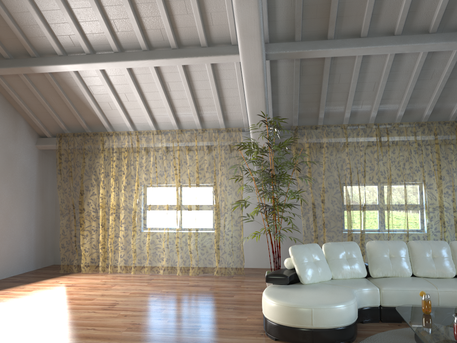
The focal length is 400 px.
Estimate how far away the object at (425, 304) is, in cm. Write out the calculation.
Opposite edges: (424, 291), (427, 314)
True size ≈ 20.4 cm
Apparent size = √((427 − 424)² + (314 − 291)²) = 23 px
Distance from the camera = focal length × true size / apparent size = 400 × 20.4 / 23 = 354.8 cm
